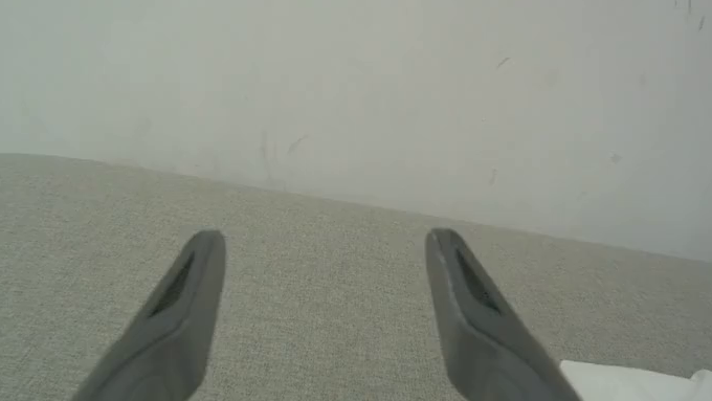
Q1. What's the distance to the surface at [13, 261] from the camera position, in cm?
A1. about 32.9 cm

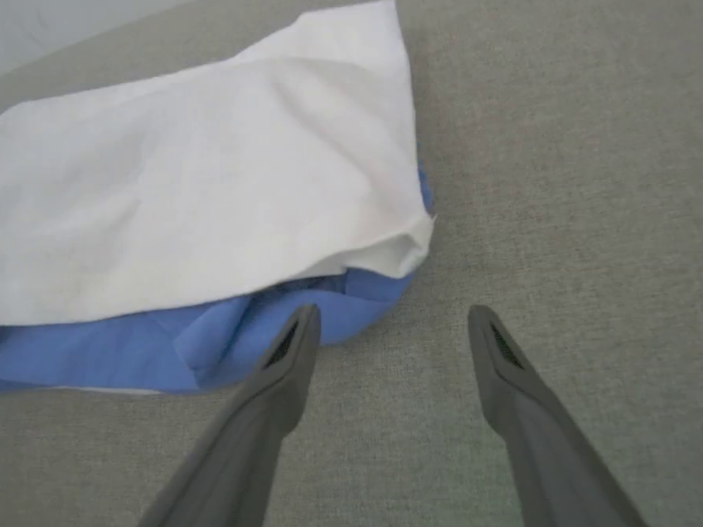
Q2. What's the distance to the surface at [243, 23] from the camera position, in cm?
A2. about 31.6 cm

